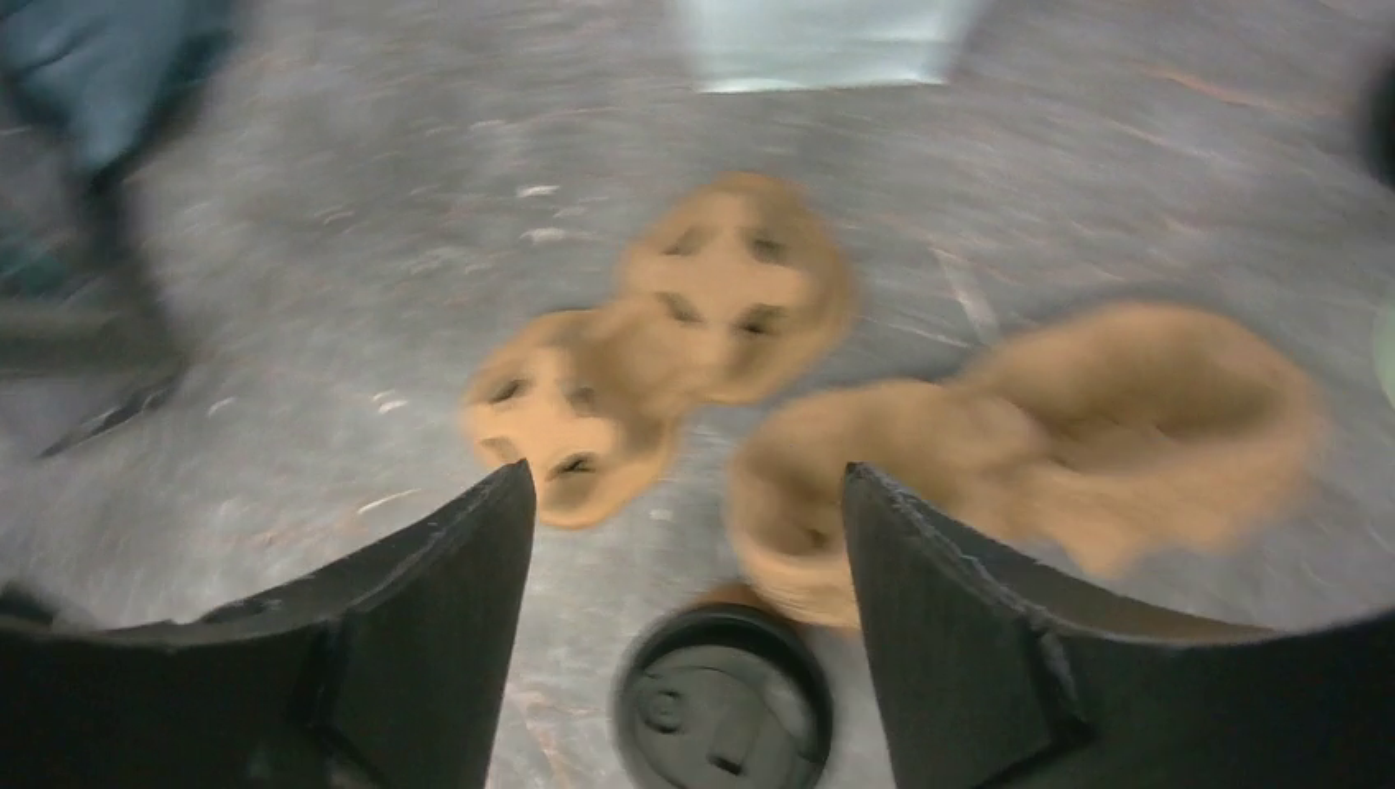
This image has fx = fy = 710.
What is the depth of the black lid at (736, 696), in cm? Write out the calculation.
Physical size ≈ 8.2 cm
Endpoints: (616, 696), (829, 696)
Size in pixels = 829 − 616 = 213 px
Distance from the camera = focal length × physical size / size in pixels = 710 × 8.2 / 213 = 27.3 cm
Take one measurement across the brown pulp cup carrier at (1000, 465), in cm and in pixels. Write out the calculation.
Physical size ≈ 20.9 cm
Endpoints: (730, 529), (1314, 392)
Size in pixels = √((1314 − 730)² + (529 − 392)²) = 600 px
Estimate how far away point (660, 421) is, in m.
0.360
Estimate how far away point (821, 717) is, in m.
0.259
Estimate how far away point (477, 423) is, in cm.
33.7
